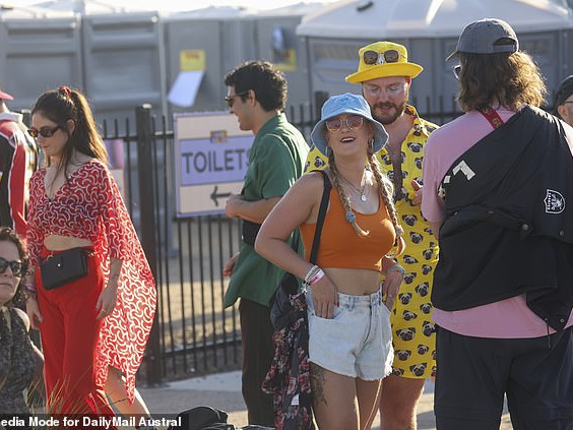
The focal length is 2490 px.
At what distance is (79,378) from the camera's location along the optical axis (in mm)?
10790

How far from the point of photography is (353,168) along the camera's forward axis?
9.44 meters

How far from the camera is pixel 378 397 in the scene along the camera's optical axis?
375 inches

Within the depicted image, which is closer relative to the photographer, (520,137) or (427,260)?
(520,137)

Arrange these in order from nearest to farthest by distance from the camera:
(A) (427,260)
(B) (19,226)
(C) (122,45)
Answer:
(A) (427,260), (B) (19,226), (C) (122,45)

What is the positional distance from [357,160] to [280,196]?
5.25 ft

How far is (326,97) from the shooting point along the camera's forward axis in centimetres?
1709

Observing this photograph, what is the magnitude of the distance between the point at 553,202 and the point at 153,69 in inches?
724

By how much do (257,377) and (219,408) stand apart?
309cm

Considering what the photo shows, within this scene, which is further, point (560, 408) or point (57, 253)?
point (57, 253)

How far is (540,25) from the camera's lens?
74.3ft

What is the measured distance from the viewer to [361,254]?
30.4ft

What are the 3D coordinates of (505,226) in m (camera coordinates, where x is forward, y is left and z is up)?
(7.97, -0.70, -0.04)

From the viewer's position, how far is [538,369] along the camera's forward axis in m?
8.19

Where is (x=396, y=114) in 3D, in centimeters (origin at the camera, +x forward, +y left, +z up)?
(1047, -46, 42)

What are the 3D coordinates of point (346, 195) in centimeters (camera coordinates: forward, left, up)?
(927, -22, 7)

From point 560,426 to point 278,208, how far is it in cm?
155

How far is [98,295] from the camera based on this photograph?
35.9 ft

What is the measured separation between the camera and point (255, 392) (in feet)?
37.7

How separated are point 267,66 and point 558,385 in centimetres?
386

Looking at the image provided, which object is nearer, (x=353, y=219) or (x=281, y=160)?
(x=353, y=219)

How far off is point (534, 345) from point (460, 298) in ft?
0.93

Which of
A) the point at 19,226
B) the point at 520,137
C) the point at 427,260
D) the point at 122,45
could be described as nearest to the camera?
the point at 520,137
